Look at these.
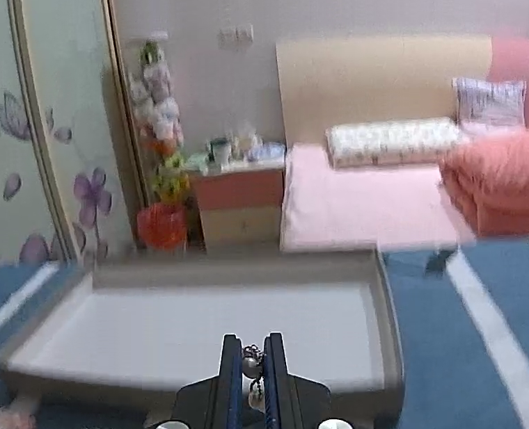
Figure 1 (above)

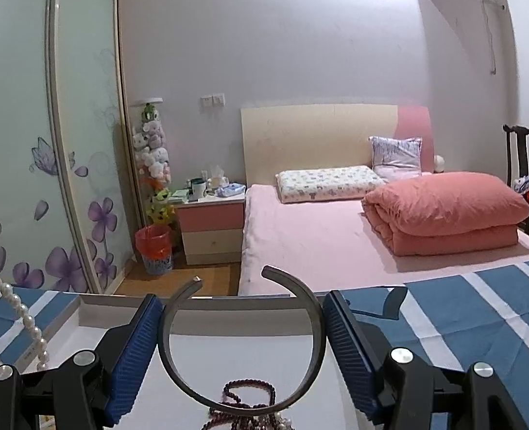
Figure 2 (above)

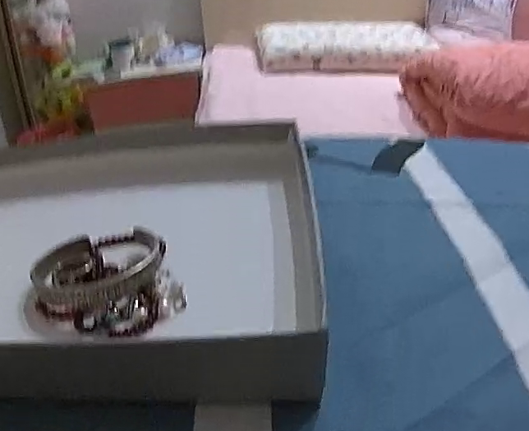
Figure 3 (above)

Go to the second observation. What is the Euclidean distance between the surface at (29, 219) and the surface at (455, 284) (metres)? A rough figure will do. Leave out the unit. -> 1.5
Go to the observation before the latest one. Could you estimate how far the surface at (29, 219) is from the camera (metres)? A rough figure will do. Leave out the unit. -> 1.0
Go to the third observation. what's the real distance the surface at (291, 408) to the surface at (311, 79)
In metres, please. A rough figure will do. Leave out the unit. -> 1.6
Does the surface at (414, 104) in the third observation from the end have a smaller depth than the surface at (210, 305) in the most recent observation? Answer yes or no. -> No
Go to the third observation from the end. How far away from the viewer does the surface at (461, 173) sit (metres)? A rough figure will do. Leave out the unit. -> 1.4
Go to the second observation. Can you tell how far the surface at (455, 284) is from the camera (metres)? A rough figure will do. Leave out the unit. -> 0.4
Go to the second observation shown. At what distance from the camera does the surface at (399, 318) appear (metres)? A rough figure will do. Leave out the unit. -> 0.3
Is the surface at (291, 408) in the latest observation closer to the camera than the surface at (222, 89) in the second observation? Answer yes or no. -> Yes
